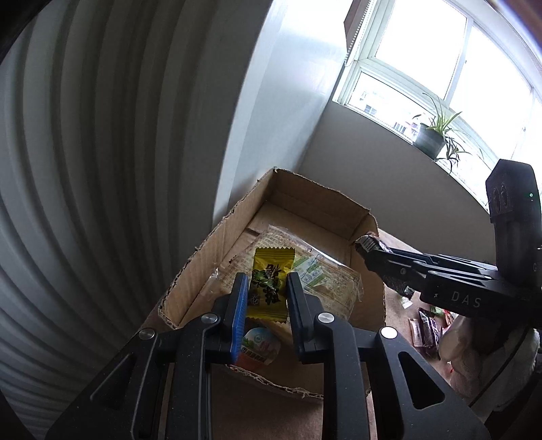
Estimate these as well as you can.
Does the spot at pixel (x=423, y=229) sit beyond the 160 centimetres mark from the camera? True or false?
False
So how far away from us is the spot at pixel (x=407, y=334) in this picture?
The picture puts the spot at pixel (x=407, y=334) at a depth of 21 centimetres.
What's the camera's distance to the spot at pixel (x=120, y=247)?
Looking through the camera, the spot at pixel (x=120, y=247) is about 25 centimetres away.
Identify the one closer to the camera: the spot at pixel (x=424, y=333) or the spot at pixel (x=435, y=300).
Of the spot at pixel (x=424, y=333) and the spot at pixel (x=435, y=300), the camera is closer to the spot at pixel (x=435, y=300).
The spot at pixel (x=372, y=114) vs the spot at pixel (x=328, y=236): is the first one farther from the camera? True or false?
True
